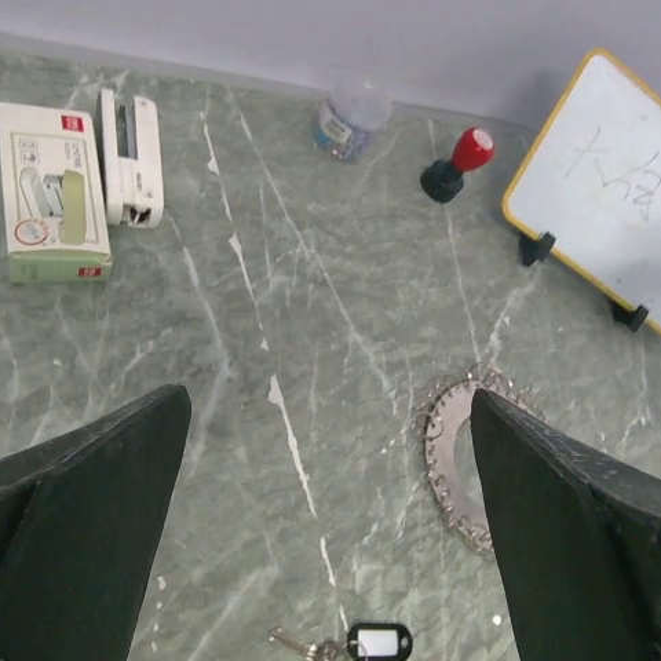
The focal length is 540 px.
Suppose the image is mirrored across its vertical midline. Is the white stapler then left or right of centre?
Right.
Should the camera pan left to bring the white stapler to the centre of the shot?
Yes.
